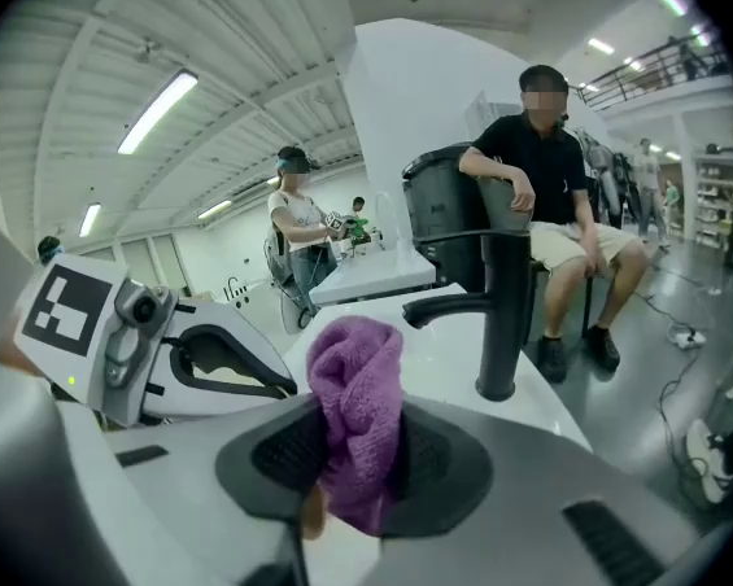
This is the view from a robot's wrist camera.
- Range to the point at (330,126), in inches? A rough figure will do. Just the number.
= 95
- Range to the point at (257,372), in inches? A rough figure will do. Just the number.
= 5
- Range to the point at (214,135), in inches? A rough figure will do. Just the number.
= 57
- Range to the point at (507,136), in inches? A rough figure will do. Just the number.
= 22
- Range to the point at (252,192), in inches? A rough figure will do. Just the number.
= 135
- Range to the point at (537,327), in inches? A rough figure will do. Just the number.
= 30
